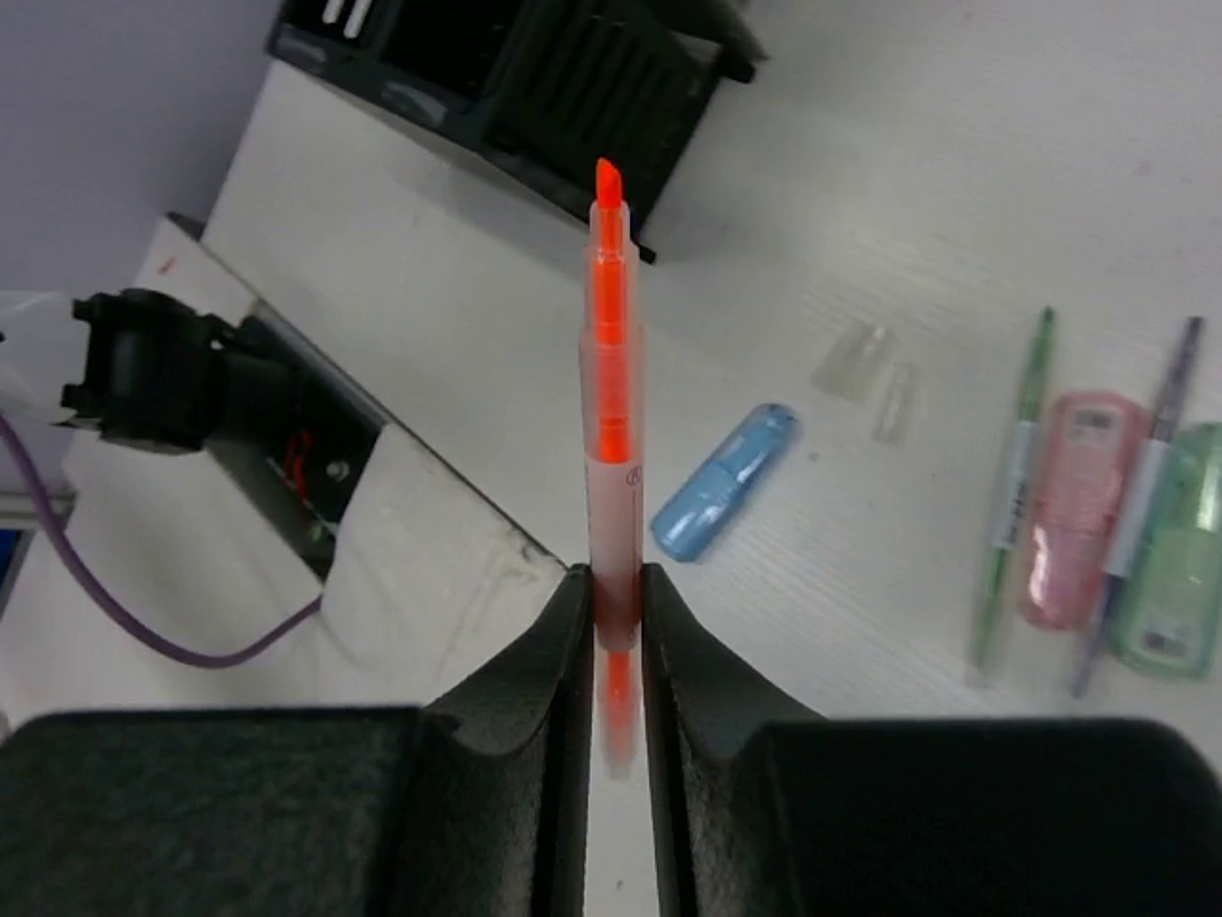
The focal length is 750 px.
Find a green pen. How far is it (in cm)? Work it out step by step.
Location: (1016, 472)
Edge pixels: (973, 673), (1052, 309)
Apparent span = √((1052 − 973)² + (673 − 309)²) = 372 px
True span ≈ 14.2 cm
Distance = focal length × true span / apparent span = 750 × 14.2 / 372 = 28.6 cm
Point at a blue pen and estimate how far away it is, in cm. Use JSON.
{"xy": [1173, 392], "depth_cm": 26.0}
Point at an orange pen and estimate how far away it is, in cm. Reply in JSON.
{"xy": [613, 325], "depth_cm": 11.1}
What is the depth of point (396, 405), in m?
0.485
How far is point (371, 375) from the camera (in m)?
0.502
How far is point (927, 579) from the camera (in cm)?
29.8
